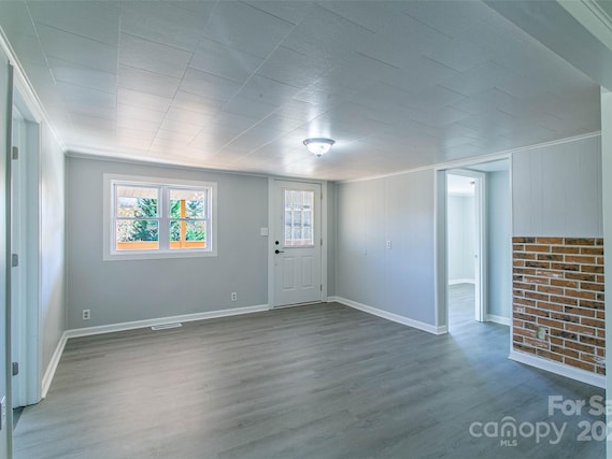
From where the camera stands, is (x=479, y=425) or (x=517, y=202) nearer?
(x=479, y=425)

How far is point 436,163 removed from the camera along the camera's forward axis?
4315 millimetres

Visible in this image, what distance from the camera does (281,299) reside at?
5.78 meters

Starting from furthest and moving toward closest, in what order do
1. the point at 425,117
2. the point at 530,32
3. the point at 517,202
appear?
1. the point at 517,202
2. the point at 425,117
3. the point at 530,32

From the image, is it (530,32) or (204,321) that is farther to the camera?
(204,321)

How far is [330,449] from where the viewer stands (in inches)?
81.3

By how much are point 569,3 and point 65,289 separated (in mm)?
5128

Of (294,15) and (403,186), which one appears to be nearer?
(294,15)

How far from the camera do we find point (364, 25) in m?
1.43

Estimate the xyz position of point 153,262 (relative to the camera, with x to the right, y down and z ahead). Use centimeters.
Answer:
(-213, 47, 469)

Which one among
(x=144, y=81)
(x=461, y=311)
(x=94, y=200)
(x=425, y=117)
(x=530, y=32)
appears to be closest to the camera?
(x=530, y=32)

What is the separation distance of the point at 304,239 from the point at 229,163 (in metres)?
2.10

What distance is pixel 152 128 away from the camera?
9.77 ft

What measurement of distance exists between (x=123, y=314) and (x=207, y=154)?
2.45 meters

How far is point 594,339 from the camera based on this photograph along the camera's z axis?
2903 millimetres

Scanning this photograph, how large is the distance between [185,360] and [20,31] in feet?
9.77

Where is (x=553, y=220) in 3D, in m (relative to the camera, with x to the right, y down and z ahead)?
(2.47, -0.09, 3.23)

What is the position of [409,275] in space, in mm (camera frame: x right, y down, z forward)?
(1511, 675, 4786)

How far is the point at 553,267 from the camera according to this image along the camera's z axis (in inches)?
127

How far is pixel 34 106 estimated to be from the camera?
7.96ft

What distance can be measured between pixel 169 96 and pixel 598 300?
3896 mm

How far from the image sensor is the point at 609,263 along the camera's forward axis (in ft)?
5.81

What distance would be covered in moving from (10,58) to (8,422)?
194 centimetres
